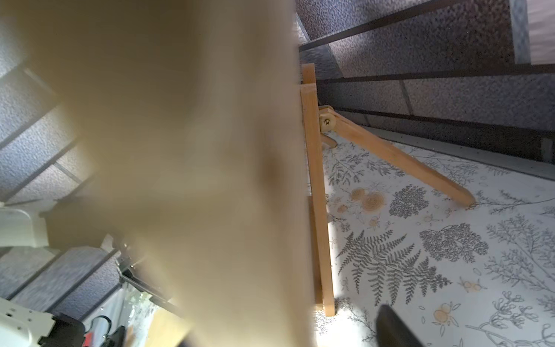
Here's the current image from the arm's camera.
Which lies at a shorter distance from the camera: the point at (74, 339) or the point at (217, 313)? Pretty sure it's the point at (217, 313).
The point at (519, 296) is how far from the camera? It's 8.8 in away.
Tell me the distance between the camera and the point at (512, 69). About 11.2 in from the camera.
